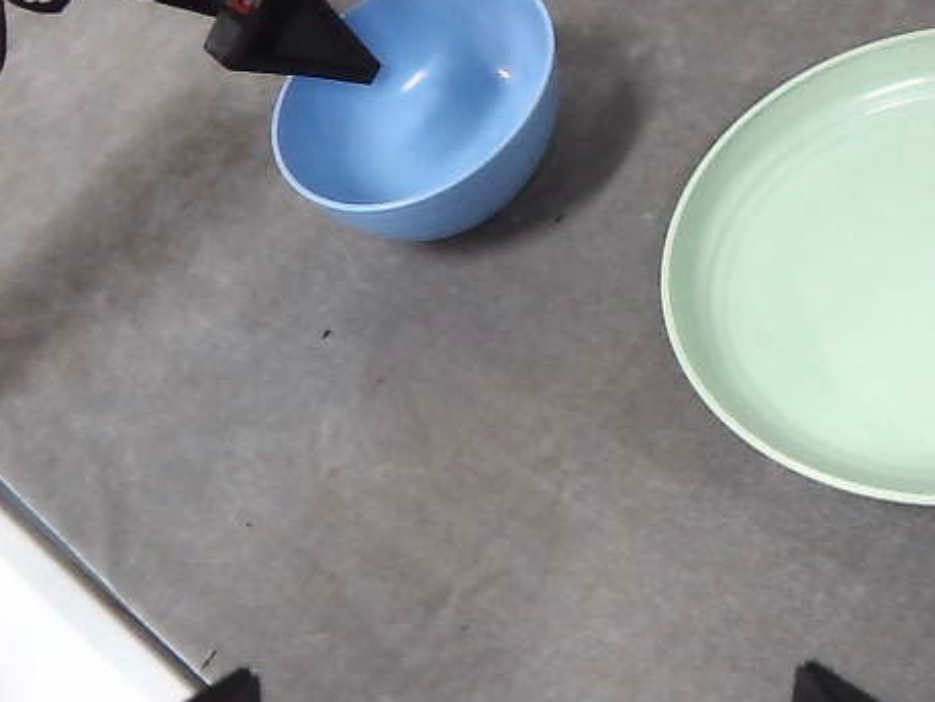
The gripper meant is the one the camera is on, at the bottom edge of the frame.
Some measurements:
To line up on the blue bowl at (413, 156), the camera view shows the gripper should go up.
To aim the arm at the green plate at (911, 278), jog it 146 mm to the right and 14 mm up.
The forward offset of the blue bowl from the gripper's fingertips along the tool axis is 384 mm.
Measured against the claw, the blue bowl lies left.
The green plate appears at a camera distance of 352 mm.
